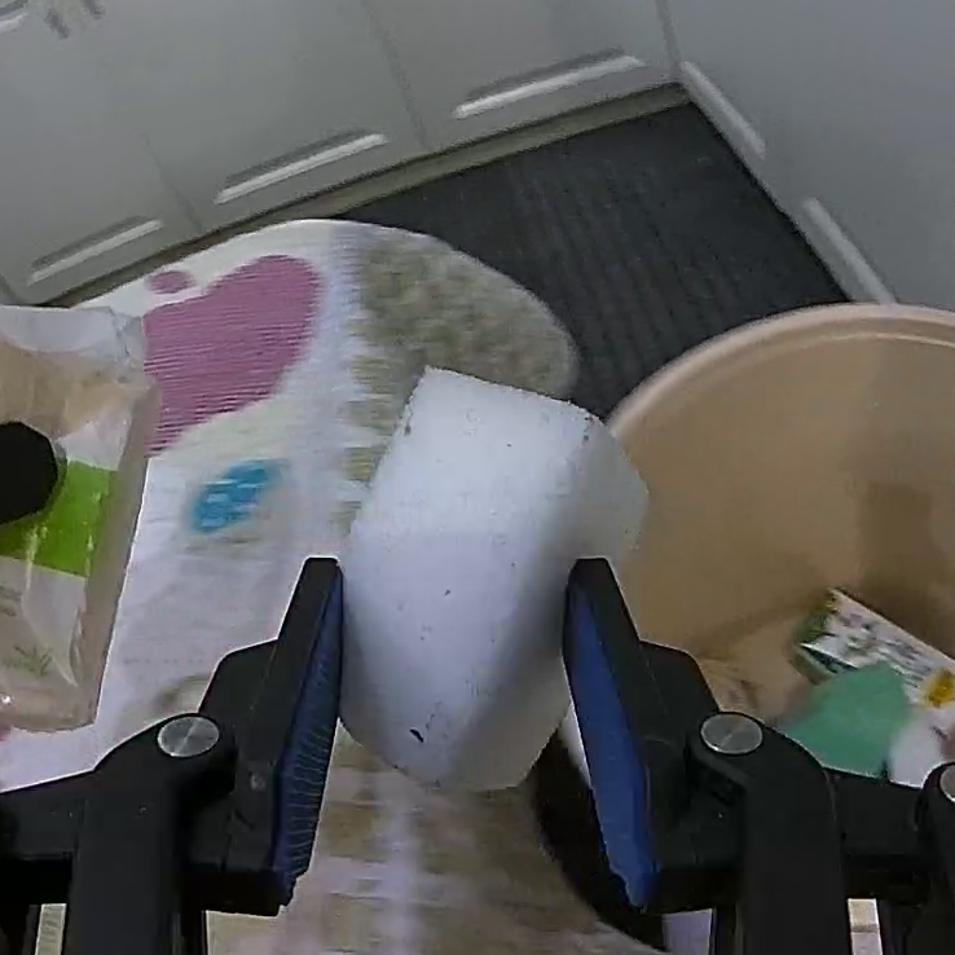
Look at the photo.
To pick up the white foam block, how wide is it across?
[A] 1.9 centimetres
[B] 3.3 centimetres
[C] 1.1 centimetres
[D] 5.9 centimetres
B
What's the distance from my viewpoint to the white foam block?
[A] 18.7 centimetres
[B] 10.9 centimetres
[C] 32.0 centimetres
B
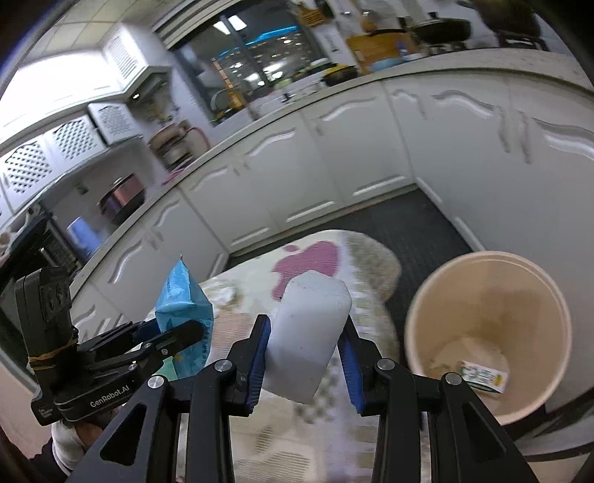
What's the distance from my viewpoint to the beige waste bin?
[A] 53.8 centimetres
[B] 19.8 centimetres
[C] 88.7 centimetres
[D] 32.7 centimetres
D
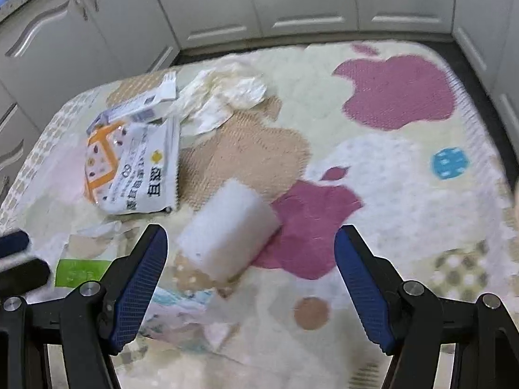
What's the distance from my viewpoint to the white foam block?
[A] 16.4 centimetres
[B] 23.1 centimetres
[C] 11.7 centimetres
A
